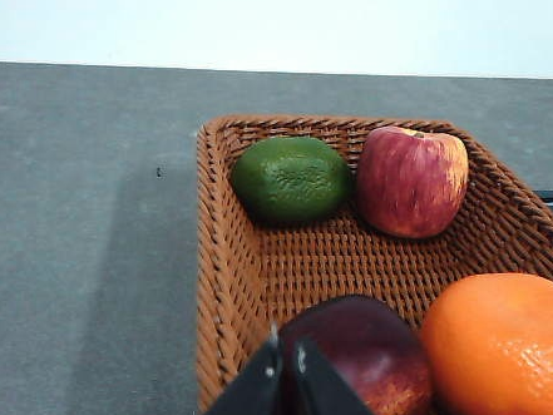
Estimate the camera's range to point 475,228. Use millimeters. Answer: 361 millimeters
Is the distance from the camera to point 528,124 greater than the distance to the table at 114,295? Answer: yep
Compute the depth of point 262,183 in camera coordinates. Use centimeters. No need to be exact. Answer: 35 centimeters
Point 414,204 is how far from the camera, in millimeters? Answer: 346 millimeters
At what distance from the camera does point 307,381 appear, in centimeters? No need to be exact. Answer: 10 centimeters
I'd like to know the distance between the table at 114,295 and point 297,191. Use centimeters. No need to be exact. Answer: 13 centimeters
